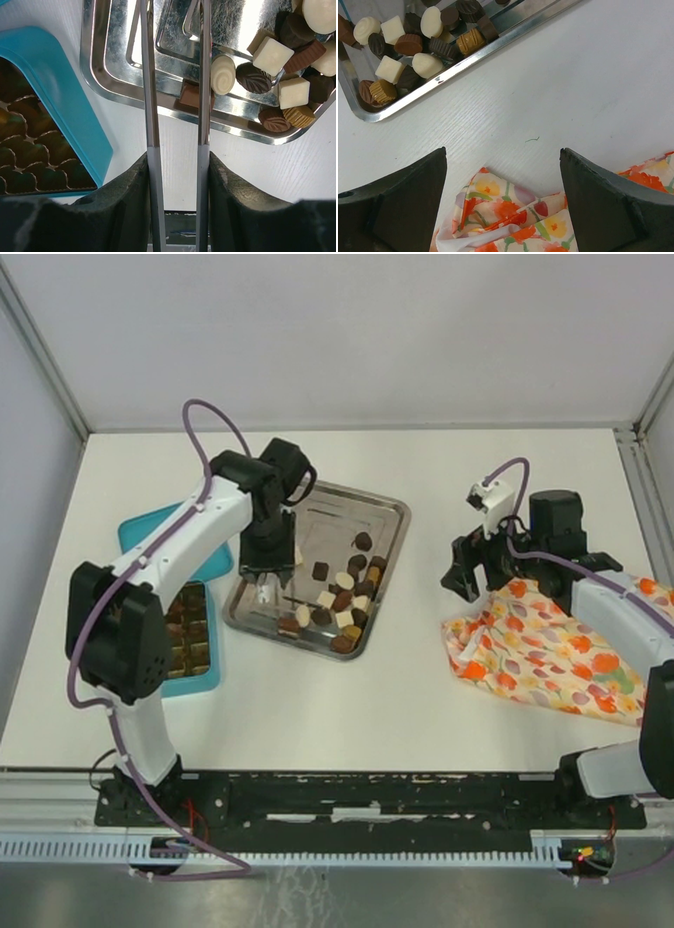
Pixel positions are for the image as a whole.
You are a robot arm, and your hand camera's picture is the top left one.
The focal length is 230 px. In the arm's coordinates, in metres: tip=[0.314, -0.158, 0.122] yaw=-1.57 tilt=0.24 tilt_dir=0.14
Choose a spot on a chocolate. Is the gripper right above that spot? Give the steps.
Chocolate: at (292, 92)
Going straight down, the gripper lands at: (182, 83)
Offset right in the image ≈ 0.108 m
Offset up in the image ≈ -0.002 m
Image right, in the arm's axes = (cos(yaw), sin(yaw)) = (cos(-1.57), sin(-1.57)) = (0.001, -1.000)
Image up, in the arm's axes = (-sin(yaw), cos(yaw)) = (1.000, 0.001)
Move = offset right · image right + offset up · image up = 0.108 · (0.001, -1.000) + (-0.002) · (1.000, 0.001) = (-0.002, -0.108) m
Target = tip + move = (0.314, -0.158) + (-0.002, -0.108) = (0.312, -0.266) m
Distance to move = √((-0.002)² + (-0.108)²) = 0.108 m
Lined up (within 0.02 m)? 0.108 ≥ 0.02, so no
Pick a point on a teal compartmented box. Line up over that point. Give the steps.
Teal compartmented box: at (61, 105)
Going straight down, the gripper lands at: (182, 83)
Offset right in the image ≈ -0.110 m
Offset up in the image ≈ -0.004 m
Image right, in the arm's axes = (cos(yaw), sin(yaw)) = (cos(-1.57), sin(-1.57)) = (0.001, -1.000)
Image up, in the arm's axes = (-sin(yaw), cos(yaw)) = (1.000, 0.001)
Move = offset right · image right + offset up · image up = -0.110 · (0.001, -1.000) + (-0.004) · (1.000, 0.001) = (-0.004, 0.110) m
Target = tip + move = (0.314, -0.158) + (-0.004, 0.110) = (0.310, -0.048) m
Distance to move = √((-0.004)² + 0.110²) = 0.110 m
Lined up before moving (within 0.02 m)? 0.110 ≥ 0.02, so no
